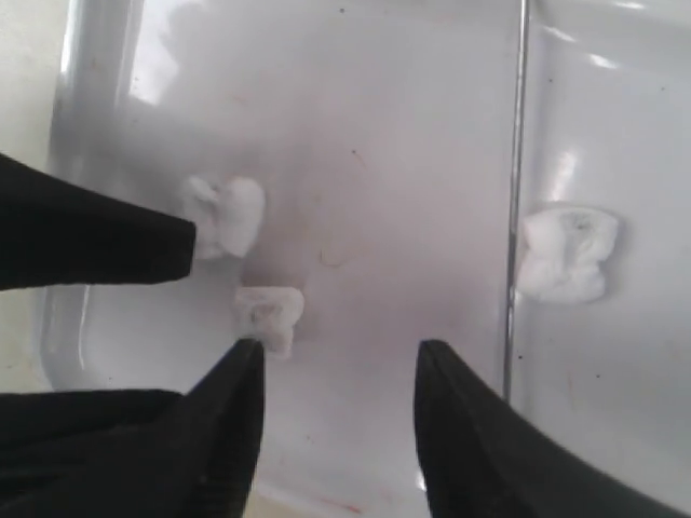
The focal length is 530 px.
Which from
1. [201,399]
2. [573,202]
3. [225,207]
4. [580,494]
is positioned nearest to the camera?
[580,494]

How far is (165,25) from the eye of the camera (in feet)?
0.589

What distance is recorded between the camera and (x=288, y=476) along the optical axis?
20.7 centimetres

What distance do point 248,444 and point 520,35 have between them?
13.5 cm

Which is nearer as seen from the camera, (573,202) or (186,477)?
(186,477)

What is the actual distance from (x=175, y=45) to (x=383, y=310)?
11.5cm

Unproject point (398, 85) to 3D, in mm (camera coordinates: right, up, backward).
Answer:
(18, 48, -170)

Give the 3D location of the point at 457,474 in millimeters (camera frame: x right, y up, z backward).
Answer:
(18, -38, -87)

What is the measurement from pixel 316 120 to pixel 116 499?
13.6 centimetres

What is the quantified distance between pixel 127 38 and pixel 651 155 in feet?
0.564

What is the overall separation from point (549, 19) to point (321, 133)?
0.250 ft

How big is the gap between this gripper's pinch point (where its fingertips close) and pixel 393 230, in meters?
0.071

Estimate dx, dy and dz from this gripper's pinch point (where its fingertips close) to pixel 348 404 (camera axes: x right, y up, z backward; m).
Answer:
(0.002, -0.030, -0.077)

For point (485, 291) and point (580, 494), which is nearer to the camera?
point (580, 494)

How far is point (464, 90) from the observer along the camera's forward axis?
16.6 centimetres

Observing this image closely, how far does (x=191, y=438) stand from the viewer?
77 mm

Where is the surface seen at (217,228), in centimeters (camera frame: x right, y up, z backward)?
(-4.5, 0.3, -19.2)

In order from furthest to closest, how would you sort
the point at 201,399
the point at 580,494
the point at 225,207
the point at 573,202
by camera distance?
1. the point at 225,207
2. the point at 573,202
3. the point at 201,399
4. the point at 580,494

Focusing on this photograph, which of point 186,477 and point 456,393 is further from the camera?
point 456,393

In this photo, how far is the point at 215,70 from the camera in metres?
0.180

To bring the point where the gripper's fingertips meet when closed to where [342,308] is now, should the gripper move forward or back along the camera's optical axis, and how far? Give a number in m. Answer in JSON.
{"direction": "forward", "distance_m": 0.069}

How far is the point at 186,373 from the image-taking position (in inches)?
8.20

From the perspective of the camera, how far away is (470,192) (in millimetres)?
172

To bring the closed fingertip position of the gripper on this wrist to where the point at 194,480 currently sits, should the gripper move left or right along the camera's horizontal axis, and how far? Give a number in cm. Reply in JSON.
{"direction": "left", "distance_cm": 1.8}

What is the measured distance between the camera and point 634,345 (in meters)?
0.174

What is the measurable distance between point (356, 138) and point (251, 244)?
2.11 inches

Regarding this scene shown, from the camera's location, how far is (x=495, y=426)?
81 mm
